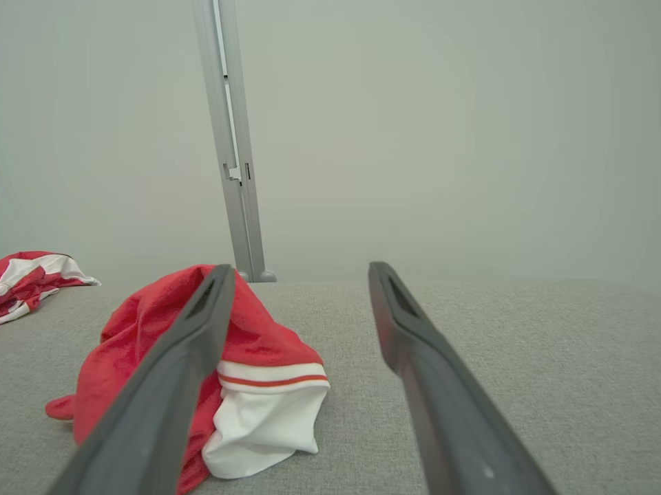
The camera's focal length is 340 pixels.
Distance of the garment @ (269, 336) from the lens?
8.8in.
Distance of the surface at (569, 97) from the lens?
26.1in.
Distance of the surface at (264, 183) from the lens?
28.9in.
